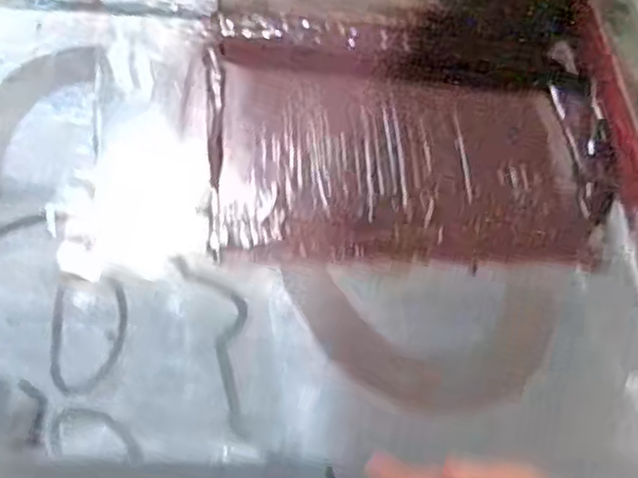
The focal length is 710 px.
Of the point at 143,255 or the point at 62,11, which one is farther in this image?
the point at 62,11

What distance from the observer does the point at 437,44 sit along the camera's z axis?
0.529 metres

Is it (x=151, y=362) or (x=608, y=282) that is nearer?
(x=151, y=362)

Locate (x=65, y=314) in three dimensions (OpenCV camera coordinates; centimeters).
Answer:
(-14.7, 4.4, 40.2)

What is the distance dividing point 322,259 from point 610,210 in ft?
0.644

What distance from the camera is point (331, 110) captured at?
0.508 m

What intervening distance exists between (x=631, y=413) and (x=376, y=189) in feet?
0.663

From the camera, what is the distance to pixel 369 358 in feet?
1.331

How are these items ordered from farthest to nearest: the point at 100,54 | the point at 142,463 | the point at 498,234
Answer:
the point at 100,54 > the point at 498,234 > the point at 142,463

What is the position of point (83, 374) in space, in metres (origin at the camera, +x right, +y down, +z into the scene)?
(-0.131, 0.076, 0.382)

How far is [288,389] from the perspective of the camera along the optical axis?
1.285ft

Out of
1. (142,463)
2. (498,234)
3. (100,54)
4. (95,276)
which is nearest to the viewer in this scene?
(142,463)

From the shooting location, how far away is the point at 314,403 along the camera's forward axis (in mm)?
389

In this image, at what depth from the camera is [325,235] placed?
1.474 ft

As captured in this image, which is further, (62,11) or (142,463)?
(62,11)

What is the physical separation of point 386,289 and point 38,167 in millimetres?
239

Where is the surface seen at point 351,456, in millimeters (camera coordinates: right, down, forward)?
(17, 116, 373)

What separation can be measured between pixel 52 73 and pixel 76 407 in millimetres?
257

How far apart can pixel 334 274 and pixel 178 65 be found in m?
0.204

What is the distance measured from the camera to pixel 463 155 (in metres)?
0.498

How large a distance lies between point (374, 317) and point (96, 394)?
16.4 cm

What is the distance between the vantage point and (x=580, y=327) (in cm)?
43.8

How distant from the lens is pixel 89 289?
41.1cm
